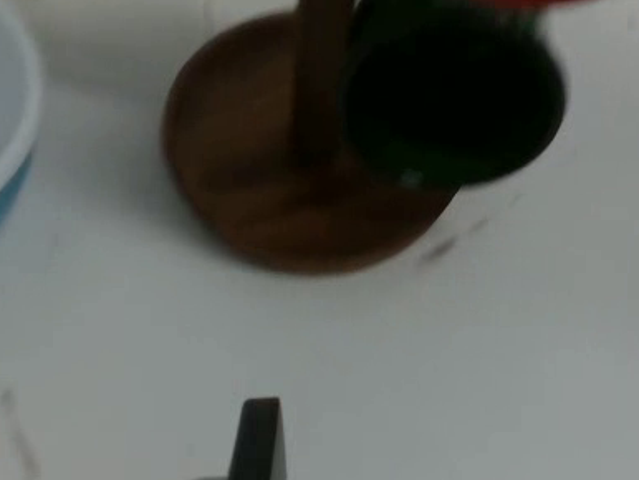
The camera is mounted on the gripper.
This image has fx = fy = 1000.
The image puts the green mug near x=452, y=91 at a depth of 16 in.
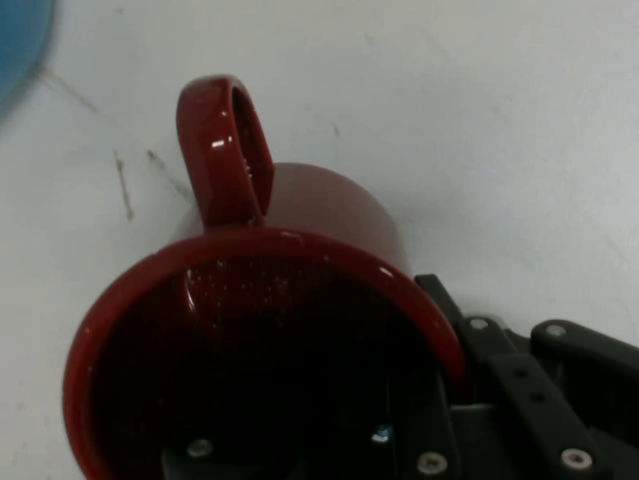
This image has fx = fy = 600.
The image puts the point at x=0, y=410 at a depth of 10 in.
